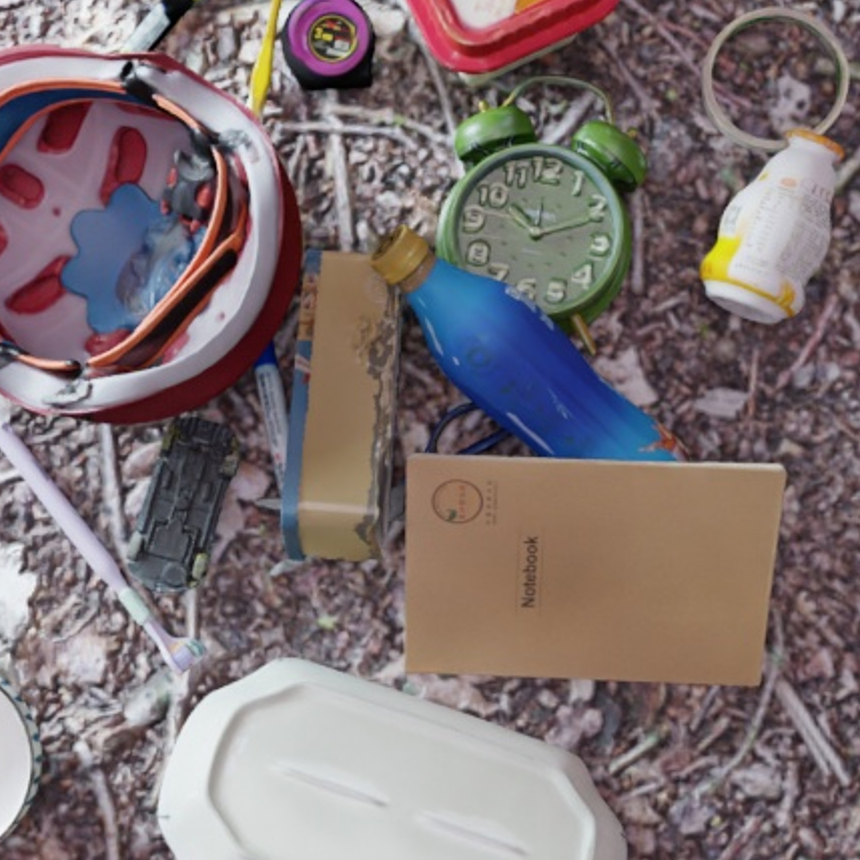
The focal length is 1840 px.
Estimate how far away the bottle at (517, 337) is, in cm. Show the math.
Endpoints: (396, 230), (644, 462)
True span ≈ 18.9 cm
Span in the image = √((644 − 396)² + (462 − 230)²) = 340 px
Depth = focal length × true span / span in the image = 1840 × 18.9 / 340 = 102.3 cm
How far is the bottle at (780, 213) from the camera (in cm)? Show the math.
Endpoints: (819, 132), (738, 316)
True span ≈ 11.6 cm
Span in the image = √((819 − 738)² + (316 − 132)²) = 201 px
Depth = focal length × true span / span in the image = 1840 × 11.6 / 201 = 106.2 cm
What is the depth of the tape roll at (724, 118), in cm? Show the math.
Endpoints: (700, 77), (851, 77)
True span ≈ 9.0 cm
Span in the image = 851 − 700 = 151 px
Depth = focal length × true span / span in the image = 1840 × 9.0 / 151 = 109.7 cm
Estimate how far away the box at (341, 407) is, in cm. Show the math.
Endpoints: (352, 252), (333, 560)
True span ≈ 17.4 cm
Span in the image = √((352 − 333)² + (560 − 252)²) = 309 px
Depth = focal length × true span / span in the image = 1840 × 17.4 / 309 = 103.6 cm
